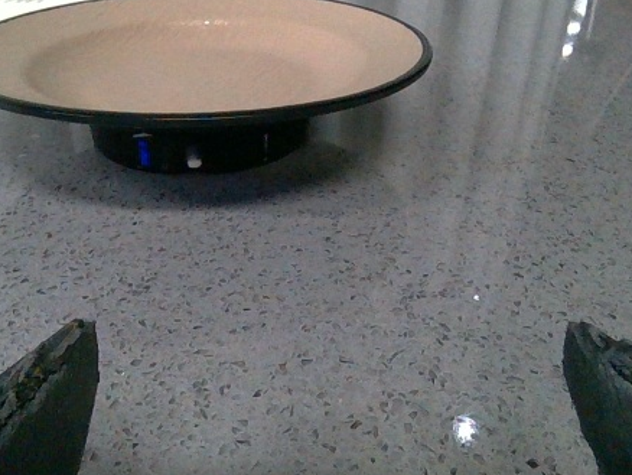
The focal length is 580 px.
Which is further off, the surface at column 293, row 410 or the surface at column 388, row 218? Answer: the surface at column 388, row 218
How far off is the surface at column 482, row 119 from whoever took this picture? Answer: 0.329 m
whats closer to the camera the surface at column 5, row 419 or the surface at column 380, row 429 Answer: the surface at column 5, row 419
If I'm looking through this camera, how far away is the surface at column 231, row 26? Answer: 0.346 m
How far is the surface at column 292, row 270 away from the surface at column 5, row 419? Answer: 0.132 m
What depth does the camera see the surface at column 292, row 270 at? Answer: 0.199 m
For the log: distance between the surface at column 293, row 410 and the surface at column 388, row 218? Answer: 0.104 m
